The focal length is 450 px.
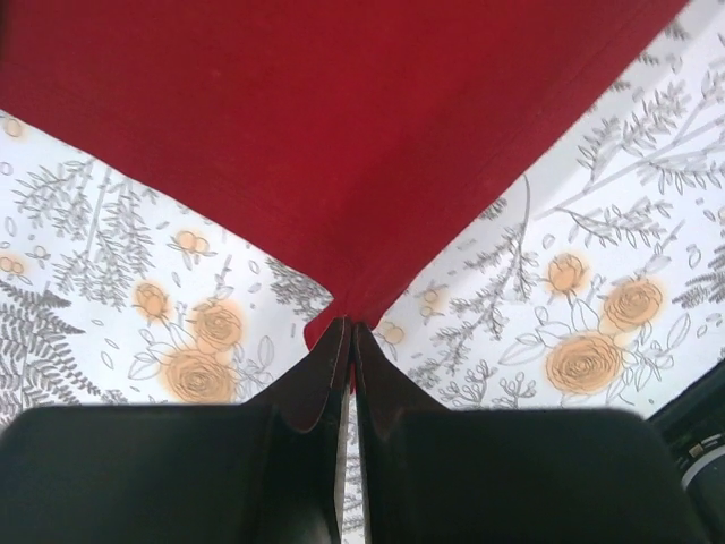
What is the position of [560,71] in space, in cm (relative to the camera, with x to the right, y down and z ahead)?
(8.2, -8.1, 17.5)

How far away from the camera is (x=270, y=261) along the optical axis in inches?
9.10

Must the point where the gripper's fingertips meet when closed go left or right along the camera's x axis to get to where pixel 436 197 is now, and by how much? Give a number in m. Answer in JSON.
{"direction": "right", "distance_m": 0.039}

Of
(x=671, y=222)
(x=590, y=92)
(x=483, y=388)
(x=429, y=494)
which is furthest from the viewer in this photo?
(x=483, y=388)

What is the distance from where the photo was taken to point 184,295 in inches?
9.61

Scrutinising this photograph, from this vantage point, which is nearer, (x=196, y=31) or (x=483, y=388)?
(x=196, y=31)

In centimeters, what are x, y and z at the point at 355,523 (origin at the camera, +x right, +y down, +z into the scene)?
(0.1, 16.4, 29.3)

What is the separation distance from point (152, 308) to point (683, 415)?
12.06 inches

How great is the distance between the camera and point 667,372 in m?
0.238

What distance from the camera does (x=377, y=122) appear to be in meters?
0.191

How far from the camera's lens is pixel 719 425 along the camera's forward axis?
24.0 centimetres

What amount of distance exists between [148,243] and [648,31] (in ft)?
0.799

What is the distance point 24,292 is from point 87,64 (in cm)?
13.8

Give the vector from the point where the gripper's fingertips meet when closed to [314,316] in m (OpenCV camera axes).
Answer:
(-0.020, 0.004, 0.093)

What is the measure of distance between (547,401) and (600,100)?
0.526 ft

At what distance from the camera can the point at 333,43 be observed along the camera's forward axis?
0.592 ft

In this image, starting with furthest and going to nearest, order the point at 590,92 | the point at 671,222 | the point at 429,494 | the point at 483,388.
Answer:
the point at 483,388
the point at 671,222
the point at 590,92
the point at 429,494

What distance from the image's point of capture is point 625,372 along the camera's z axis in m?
0.240

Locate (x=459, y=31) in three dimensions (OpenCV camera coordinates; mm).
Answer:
(41, -96, 172)

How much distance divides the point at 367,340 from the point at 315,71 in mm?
123

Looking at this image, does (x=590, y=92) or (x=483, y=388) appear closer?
(x=590, y=92)

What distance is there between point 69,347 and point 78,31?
0.175 m

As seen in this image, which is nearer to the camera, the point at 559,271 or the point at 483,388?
the point at 559,271

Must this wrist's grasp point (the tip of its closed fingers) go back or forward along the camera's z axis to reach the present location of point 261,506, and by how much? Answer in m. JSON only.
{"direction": "back", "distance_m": 0.117}

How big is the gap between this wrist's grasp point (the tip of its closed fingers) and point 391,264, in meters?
0.071

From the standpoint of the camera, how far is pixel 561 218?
20.9 centimetres

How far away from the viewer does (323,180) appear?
8.14 inches
